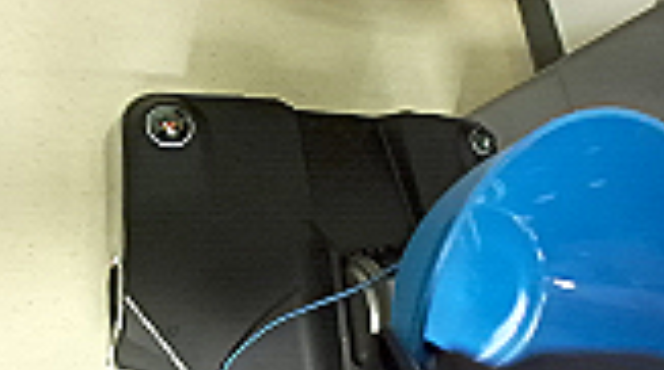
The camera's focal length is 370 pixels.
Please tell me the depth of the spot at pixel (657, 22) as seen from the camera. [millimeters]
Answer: Approximately 655 millimeters.
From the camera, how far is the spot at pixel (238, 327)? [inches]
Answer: Somewhere near 16.3 inches.
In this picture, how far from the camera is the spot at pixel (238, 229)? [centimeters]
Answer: Somewhere near 45.2 centimeters.
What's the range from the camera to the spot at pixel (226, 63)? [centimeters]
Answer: Roughly 85.3 centimeters.
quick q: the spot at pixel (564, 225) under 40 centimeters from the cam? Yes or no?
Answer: Yes
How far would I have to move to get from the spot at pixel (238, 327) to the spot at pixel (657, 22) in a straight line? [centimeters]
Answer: Around 85.5 centimeters, point to point.
